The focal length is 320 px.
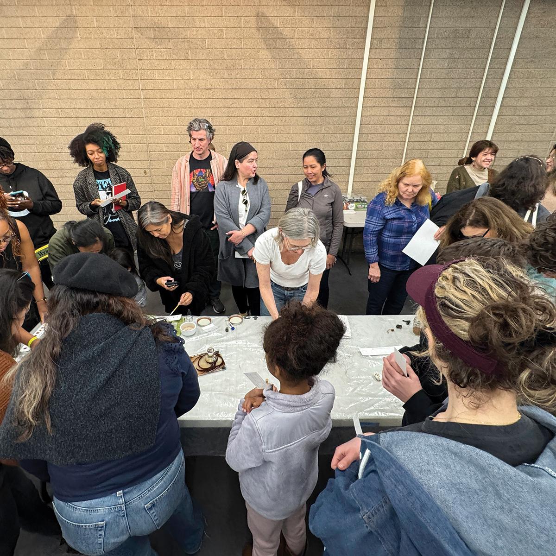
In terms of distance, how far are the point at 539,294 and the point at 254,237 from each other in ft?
8.05

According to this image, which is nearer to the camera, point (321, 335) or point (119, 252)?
point (321, 335)

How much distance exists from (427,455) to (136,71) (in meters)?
4.70

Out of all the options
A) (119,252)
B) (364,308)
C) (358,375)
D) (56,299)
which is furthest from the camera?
(364,308)

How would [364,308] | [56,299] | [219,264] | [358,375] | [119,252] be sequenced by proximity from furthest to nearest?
[364,308] → [219,264] → [119,252] → [358,375] → [56,299]

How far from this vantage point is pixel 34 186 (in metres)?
2.84

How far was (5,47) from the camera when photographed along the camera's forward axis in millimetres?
3680

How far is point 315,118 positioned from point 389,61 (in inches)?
41.6

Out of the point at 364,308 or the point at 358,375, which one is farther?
the point at 364,308

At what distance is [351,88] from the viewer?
398 centimetres

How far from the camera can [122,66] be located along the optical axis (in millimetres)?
3787

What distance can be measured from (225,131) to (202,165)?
4.24 ft

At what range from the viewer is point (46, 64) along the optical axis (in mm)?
3748

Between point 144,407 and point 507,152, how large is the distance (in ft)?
17.1

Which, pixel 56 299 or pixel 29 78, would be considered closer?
pixel 56 299

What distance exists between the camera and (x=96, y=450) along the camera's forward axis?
3.06 ft

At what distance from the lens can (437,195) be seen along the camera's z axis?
3.37 m

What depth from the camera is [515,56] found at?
12.5 feet

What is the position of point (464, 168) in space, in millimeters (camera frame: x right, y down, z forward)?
(1932, -1127, 3307)

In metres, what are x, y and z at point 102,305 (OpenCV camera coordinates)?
(-0.57, 0.09, 1.04)

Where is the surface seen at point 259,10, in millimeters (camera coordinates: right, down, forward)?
(-210, -2993, 3586)

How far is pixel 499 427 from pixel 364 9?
4.51 m

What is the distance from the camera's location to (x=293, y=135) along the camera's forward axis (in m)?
4.22
